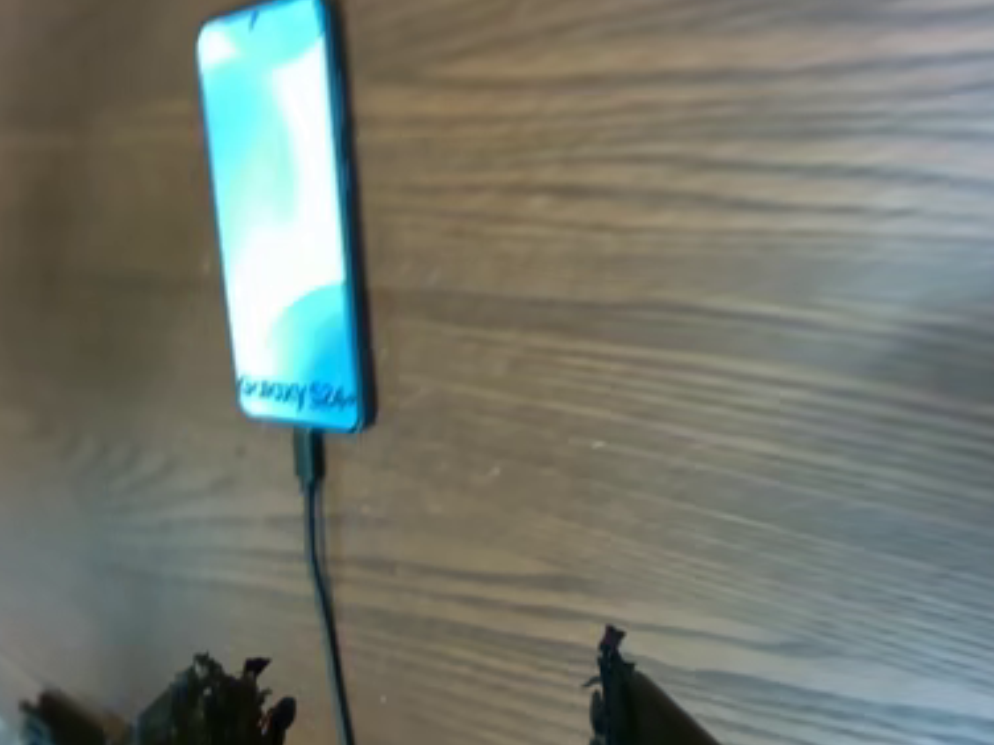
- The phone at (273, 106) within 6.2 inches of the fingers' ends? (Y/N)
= N
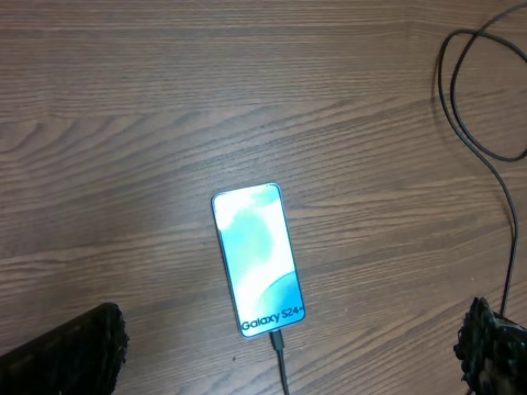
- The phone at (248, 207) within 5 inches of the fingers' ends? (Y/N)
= N
